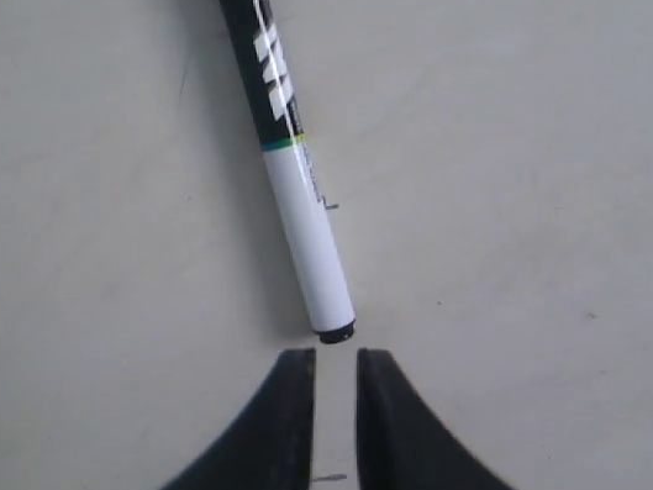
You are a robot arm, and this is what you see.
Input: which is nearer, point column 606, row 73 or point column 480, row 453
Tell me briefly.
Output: Point column 606, row 73 sits closer.
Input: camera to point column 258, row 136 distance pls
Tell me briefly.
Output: 19.3 cm.
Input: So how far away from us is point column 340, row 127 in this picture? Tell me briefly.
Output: I'd say 20.4 cm.
